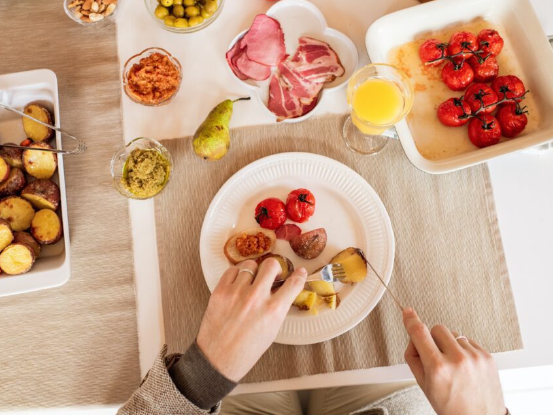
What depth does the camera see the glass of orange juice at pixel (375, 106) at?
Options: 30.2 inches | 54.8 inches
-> 30.2 inches
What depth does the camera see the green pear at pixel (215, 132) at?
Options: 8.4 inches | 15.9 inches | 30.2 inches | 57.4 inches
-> 30.2 inches
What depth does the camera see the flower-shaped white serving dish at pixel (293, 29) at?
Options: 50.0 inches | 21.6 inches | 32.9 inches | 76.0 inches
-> 32.9 inches
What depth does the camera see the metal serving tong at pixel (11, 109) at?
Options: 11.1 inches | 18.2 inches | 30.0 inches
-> 30.0 inches
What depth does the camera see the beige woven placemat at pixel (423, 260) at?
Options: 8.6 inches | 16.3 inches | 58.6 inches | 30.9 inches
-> 30.9 inches
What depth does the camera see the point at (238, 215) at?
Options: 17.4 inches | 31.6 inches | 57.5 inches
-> 31.6 inches
